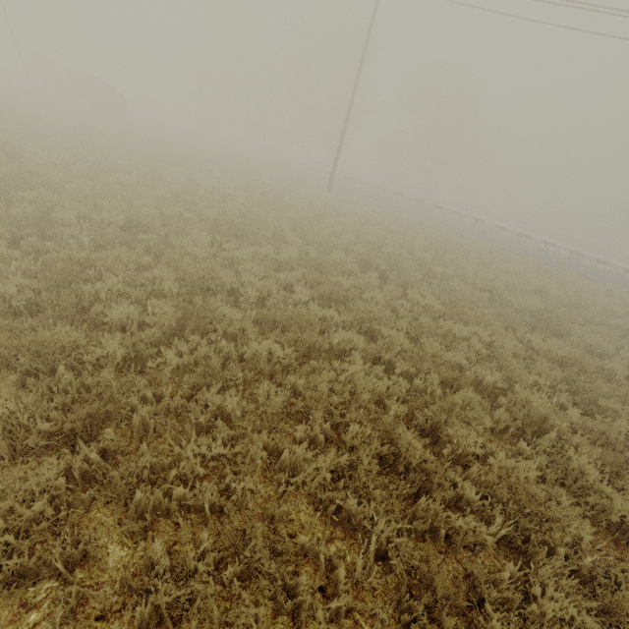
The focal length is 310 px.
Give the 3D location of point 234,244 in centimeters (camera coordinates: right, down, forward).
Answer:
(-225, -197, 882)

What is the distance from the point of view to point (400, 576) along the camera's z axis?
2.97 m

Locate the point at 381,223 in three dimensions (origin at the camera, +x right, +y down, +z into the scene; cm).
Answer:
(370, -500, 1728)

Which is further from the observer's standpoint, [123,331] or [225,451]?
[123,331]

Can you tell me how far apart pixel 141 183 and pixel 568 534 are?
14196 mm

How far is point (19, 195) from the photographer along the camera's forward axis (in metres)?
7.44

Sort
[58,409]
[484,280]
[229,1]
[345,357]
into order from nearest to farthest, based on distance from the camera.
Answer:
1. [58,409]
2. [345,357]
3. [484,280]
4. [229,1]

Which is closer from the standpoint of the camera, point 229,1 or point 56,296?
point 56,296

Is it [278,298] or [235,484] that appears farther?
[278,298]

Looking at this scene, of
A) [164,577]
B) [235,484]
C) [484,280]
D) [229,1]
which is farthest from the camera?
[229,1]

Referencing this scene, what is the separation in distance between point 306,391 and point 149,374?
2.03 metres

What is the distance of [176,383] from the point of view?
4293 millimetres

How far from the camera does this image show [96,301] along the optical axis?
203 inches

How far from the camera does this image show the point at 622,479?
438cm

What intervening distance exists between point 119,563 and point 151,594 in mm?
481

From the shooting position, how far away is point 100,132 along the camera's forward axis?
20172 mm

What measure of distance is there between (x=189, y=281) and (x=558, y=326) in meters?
10.5

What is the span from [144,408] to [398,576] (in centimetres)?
298

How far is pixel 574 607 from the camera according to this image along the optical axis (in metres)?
2.66

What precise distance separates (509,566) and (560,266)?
70.4 ft

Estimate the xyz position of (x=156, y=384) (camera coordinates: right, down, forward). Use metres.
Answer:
(-2.10, 0.94, 4.19)

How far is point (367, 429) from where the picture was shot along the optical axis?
4004mm
